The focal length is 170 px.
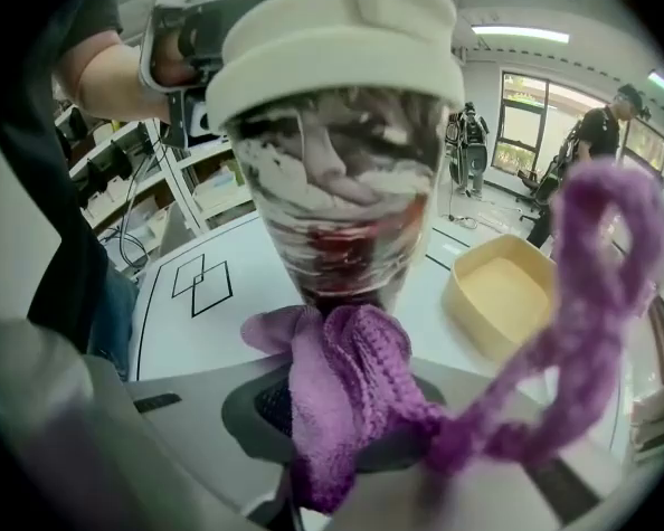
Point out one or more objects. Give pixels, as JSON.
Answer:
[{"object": "drink container", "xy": [345, 166]}, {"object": "purple knitted cloth", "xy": [351, 394]}]

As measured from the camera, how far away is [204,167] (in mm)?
1358

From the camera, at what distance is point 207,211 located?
121.2 cm

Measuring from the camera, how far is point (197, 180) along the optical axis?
1.375 meters

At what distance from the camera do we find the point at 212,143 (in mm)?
1044

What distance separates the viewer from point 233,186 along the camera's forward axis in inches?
48.50

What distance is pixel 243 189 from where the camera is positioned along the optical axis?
1.383 m

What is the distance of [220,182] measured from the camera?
1156 mm

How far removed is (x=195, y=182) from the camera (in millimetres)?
1375
